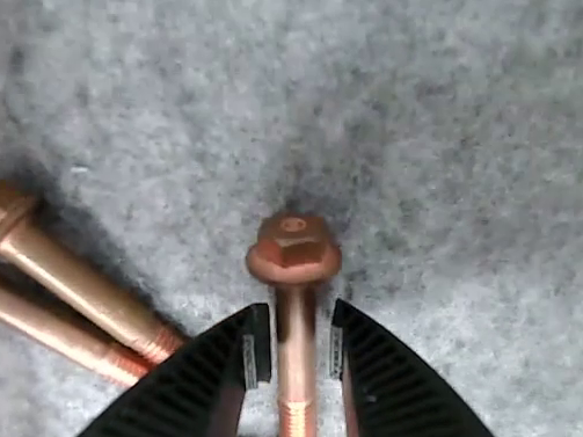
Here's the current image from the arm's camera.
Can you see whether the surface at 563,177 or the surface at 319,340 is farther from the camera? Answer in a sentence.
Answer: Looking at the surface at 563,177 and the surface at 319,340, the one further back is the surface at 319,340.
The surface at 533,364 is how far from the camera? Round it. Answer in a sentence.
Answer: Along the camera's viewing axis, the surface at 533,364 is 0.13 m out.
How far away from the viewer does the surface at 553,299 sit? Round it. Answer in a sentence.
Answer: The distance from the camera to the surface at 553,299 comes out to 0.13 m.
Camera distance of the surface at 548,173? Round it. Answer in a sentence.
Answer: The depth of the surface at 548,173 is 0.12 m.
Please give distance of the surface at 553,299 from the surface at 563,177. Round it. Answer in a sentence.
Answer: A straight line from the surface at 553,299 to the surface at 563,177 would be 0.03 m long.
Need depth of the surface at 469,220 from the camera. Round it. Answer in a sentence.
Answer: The z-distance from the camera to the surface at 469,220 is 0.12 m.
If I drew a straight line from the surface at 467,290 to the surface at 319,340, how long would it be? Round it. Answer in a sentence.
Answer: The distance from the surface at 467,290 to the surface at 319,340 is 0.04 m.
